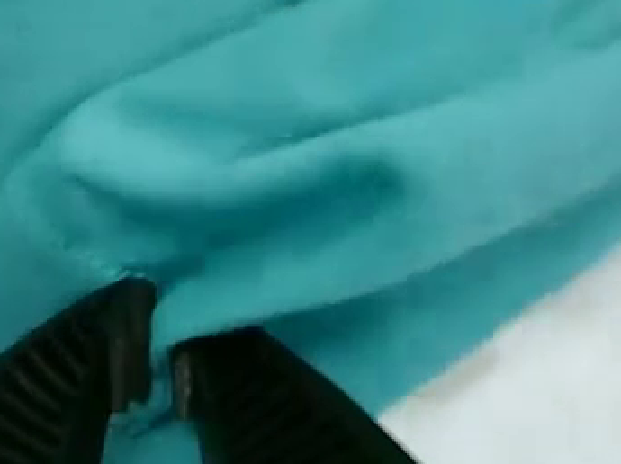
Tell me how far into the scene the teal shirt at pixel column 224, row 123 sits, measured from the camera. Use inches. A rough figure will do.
5 inches.
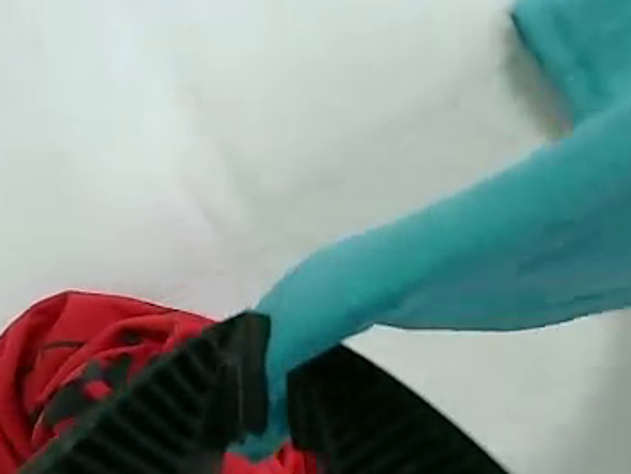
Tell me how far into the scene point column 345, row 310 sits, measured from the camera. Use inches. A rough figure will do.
5 inches.
